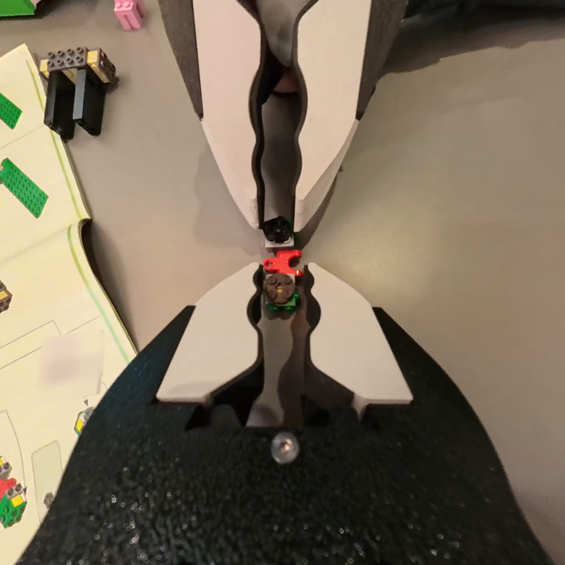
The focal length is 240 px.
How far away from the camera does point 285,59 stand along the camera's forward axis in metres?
0.12

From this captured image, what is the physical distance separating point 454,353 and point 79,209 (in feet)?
0.86

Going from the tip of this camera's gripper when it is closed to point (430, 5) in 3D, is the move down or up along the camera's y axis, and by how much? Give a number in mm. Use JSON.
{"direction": "up", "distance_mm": 189}

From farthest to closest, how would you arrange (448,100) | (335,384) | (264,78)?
(448,100) → (264,78) → (335,384)

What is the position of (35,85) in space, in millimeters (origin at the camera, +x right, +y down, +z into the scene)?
(-214, -171, 206)

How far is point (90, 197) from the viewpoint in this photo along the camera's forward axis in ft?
0.58

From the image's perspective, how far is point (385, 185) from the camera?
155 mm

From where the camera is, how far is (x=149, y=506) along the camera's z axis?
42 millimetres

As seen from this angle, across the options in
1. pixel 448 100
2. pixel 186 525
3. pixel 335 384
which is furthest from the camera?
pixel 448 100

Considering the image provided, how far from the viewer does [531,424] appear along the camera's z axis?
11.7 cm

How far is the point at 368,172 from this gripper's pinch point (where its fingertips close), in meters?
0.09

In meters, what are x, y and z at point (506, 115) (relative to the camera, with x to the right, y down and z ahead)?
(0.148, -0.111, 0.157)

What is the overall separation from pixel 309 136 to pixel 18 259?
0.20m

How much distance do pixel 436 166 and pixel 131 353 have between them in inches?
8.87

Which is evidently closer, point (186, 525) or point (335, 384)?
point (186, 525)

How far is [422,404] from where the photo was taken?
0.202ft

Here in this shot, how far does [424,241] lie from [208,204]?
5.62 inches

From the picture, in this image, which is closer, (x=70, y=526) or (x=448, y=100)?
(x=70, y=526)

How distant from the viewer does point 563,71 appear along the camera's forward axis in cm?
15.9

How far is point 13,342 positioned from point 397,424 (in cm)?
21.0

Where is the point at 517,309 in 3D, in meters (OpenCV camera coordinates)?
(0.129, 0.015, 0.130)

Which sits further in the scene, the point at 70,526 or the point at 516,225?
the point at 516,225

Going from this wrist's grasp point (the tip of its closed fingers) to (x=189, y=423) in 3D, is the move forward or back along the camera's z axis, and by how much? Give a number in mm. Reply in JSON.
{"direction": "back", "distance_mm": 87}

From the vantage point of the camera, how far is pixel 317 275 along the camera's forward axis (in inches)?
4.49

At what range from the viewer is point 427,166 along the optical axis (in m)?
0.15

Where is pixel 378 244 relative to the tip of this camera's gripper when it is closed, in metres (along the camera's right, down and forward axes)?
(0.059, -0.014, 0.003)

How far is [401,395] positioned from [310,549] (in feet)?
0.13
